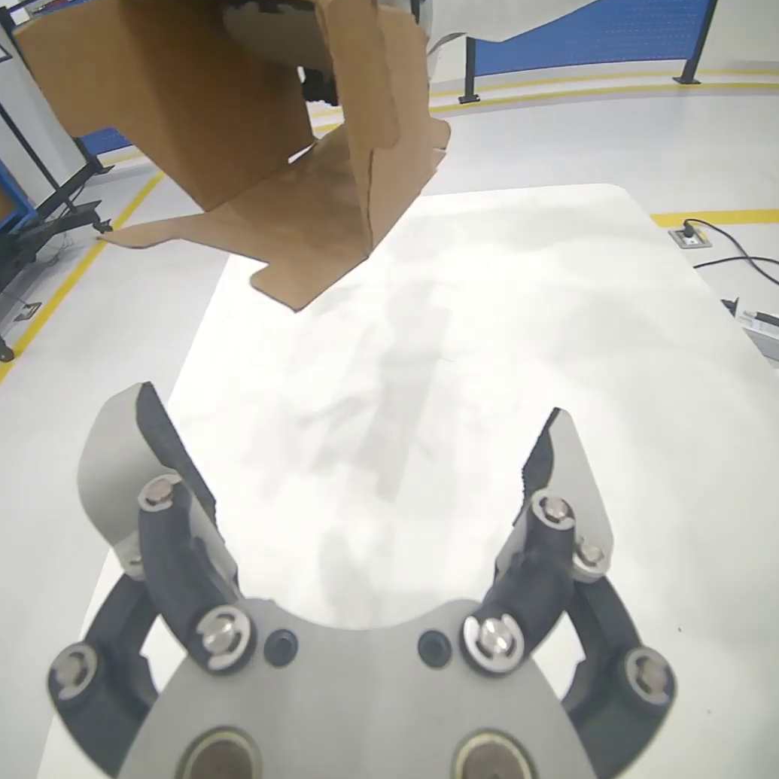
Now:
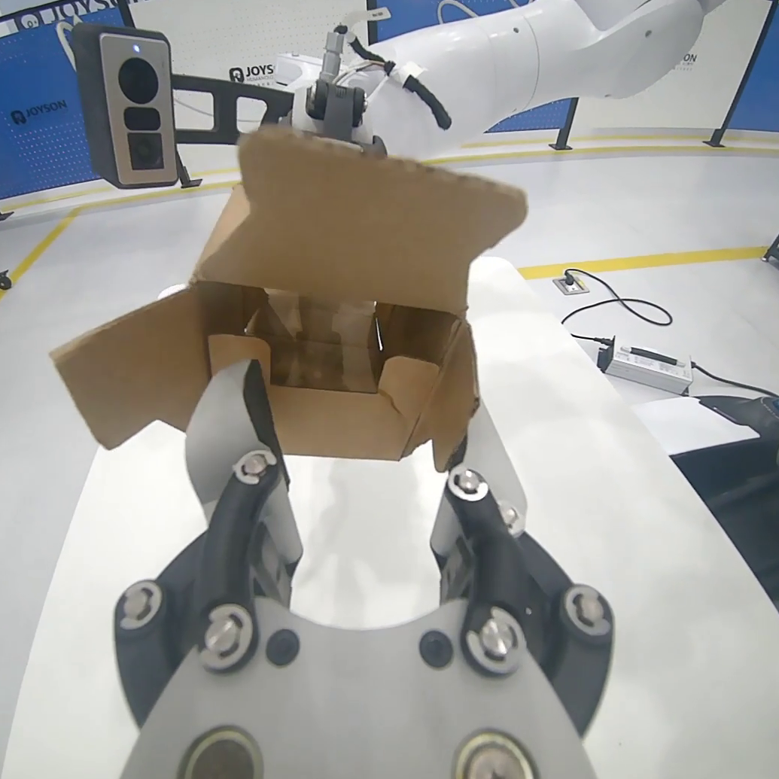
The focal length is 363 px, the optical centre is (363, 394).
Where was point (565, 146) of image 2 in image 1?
[692, 80]
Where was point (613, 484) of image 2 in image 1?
[734, 437]
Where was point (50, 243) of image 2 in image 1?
[147, 194]
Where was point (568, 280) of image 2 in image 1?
[687, 232]
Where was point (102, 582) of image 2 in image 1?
hidden
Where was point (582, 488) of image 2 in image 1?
[696, 437]
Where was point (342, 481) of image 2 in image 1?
[417, 405]
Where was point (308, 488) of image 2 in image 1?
[381, 409]
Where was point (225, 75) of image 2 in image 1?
hidden
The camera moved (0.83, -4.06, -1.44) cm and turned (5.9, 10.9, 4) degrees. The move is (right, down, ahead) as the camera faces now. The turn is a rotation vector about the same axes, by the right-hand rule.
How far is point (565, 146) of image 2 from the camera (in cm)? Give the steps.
Match in image 1: (692, 80)
Lens distortion: too large to triangulate
Depth ~ 278.0 cm
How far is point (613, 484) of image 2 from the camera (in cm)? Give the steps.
Match in image 1: (734, 437)
Lens distortion: too large to triangulate
Depth ~ 34.2 cm
